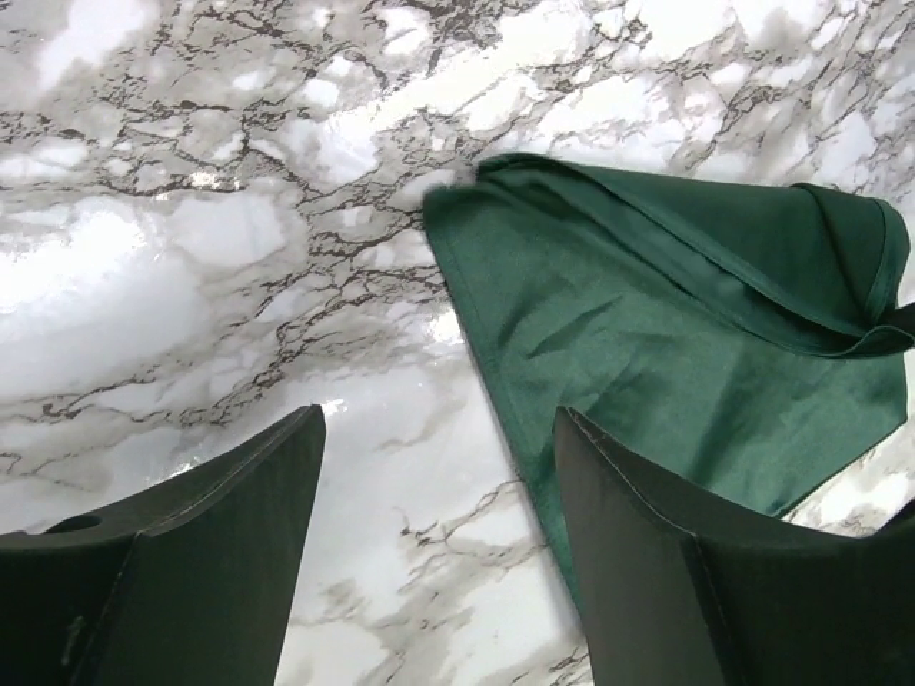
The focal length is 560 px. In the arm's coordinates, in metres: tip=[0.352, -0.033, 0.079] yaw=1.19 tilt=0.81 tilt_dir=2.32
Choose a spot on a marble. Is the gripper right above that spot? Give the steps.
Marble: at (220, 163)
Where the gripper would land: (375, 376)
Error right in the picture ≈ -0.048 m
Error up in the picture ≈ 0.071 m
Picture right, in the arm's axes = (cos(yaw), sin(yaw)) = (cos(1.19), sin(1.19)) = (0.372, 0.928)
Picture up, in the arm's axes = (-sin(yaw), cos(yaw)) = (-0.928, 0.372)
Move = error right × picture right + error up × picture up = -0.048 × (0.372, 0.928) + 0.071 × (-0.928, 0.372) = (-0.084, -0.018) m
Goal = tip + move = (0.352, -0.033) + (-0.084, -0.018) = (0.268, -0.051) m
Length of the move = √((-0.084)² + (-0.018)²) = 0.086 m
Lined up (within 0.02 m)? 0.086 ≥ 0.02, so no
